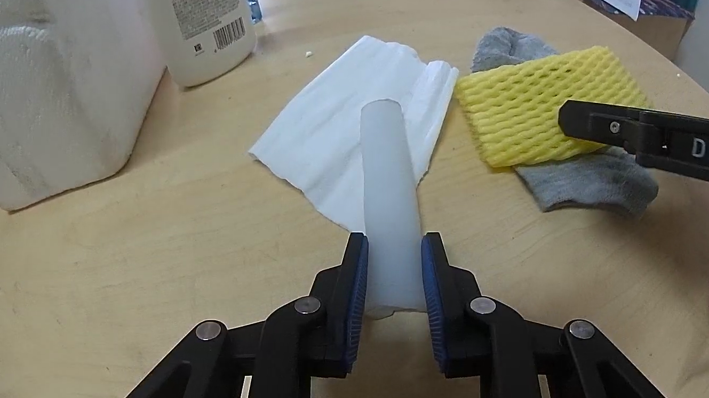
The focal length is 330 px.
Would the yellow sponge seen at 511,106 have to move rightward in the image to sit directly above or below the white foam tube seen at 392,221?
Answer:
No.
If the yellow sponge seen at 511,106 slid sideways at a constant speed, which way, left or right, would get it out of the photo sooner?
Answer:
Right.
